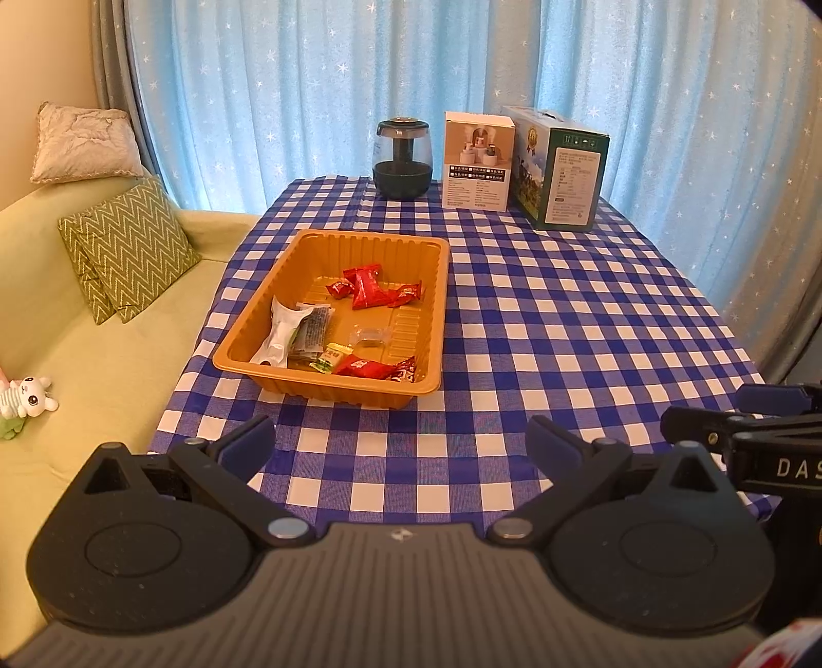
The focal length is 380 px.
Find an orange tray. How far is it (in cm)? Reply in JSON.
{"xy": [318, 256], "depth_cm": 53.0}
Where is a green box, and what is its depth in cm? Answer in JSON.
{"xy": [558, 170], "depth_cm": 59.9}
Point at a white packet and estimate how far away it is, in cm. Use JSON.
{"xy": [286, 321], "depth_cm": 41.0}
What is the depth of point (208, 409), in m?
0.362
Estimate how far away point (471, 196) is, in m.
0.722
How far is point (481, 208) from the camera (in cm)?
73.5
